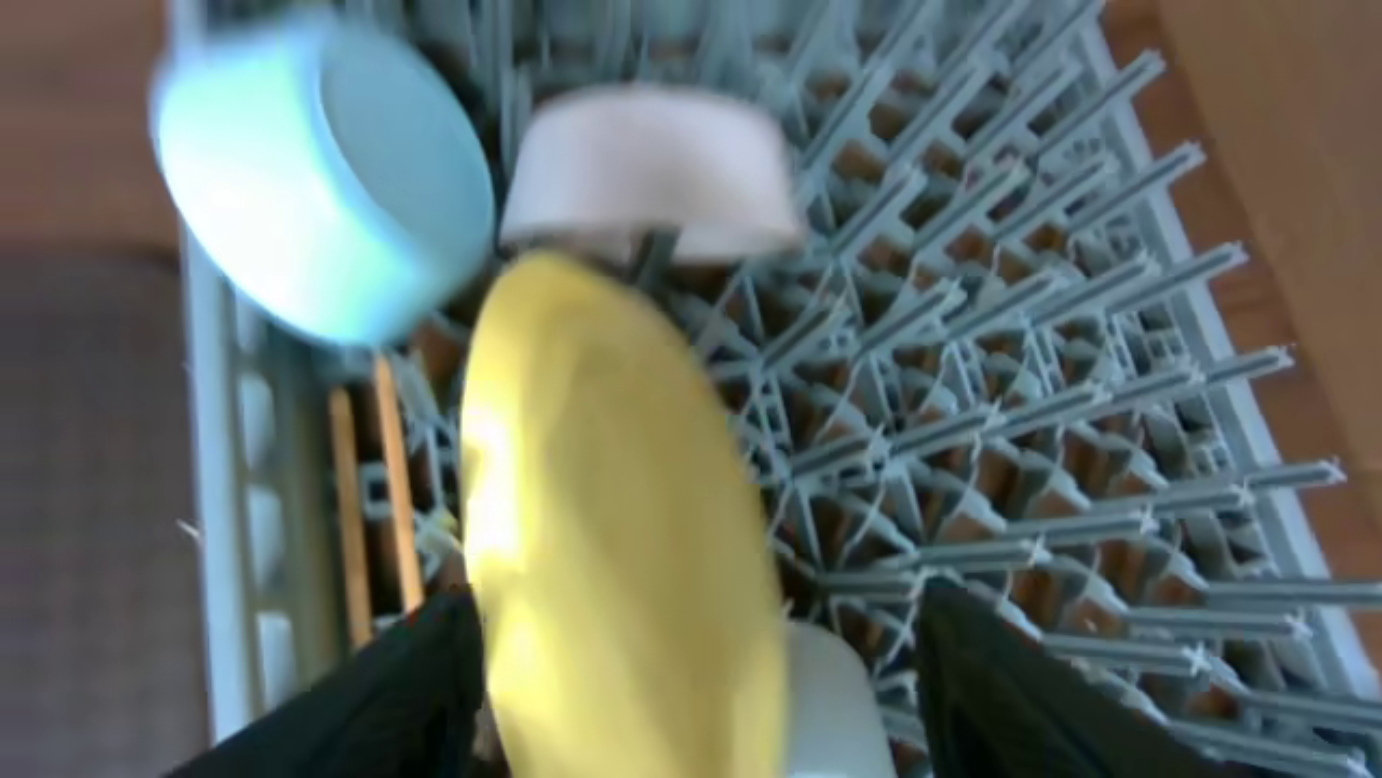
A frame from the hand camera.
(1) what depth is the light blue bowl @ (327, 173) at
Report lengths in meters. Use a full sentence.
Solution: The light blue bowl @ (327, 173) sits 0.211 m from the camera.
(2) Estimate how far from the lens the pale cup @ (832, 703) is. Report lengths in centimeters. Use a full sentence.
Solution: In this image, the depth of the pale cup @ (832, 703) is roughly 24.4 cm.
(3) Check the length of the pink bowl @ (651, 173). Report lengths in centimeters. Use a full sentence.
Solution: Taking its longest dimension, the pink bowl @ (651, 173) measures about 10.8 cm.
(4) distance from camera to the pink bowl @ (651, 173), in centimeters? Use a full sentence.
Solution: The pink bowl @ (651, 173) sits 25.7 cm from the camera.
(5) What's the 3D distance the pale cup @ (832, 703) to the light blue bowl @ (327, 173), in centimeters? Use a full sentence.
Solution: The light blue bowl @ (327, 173) lies at a distance from the pale cup @ (832, 703) of about 23.9 cm.
